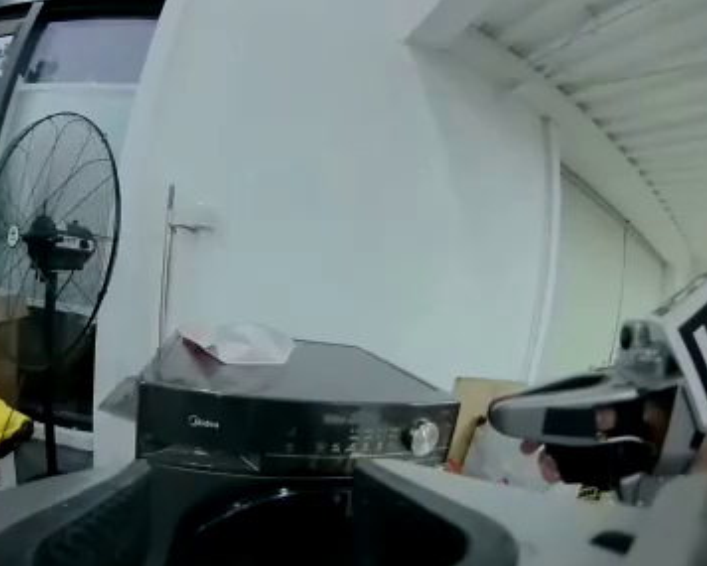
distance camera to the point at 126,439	86.2 cm
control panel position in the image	288,439
